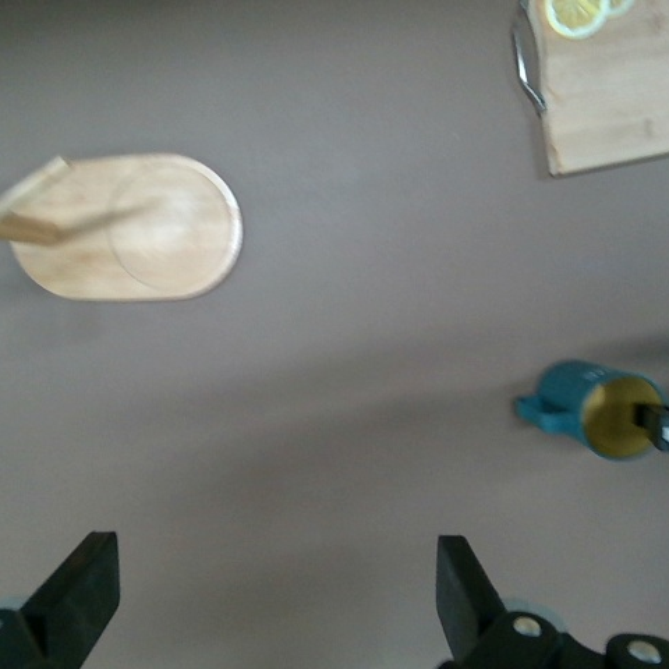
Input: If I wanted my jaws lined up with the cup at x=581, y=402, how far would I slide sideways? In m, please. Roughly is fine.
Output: Right by 0.25 m
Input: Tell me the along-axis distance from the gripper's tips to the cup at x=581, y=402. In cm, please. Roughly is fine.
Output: 31 cm
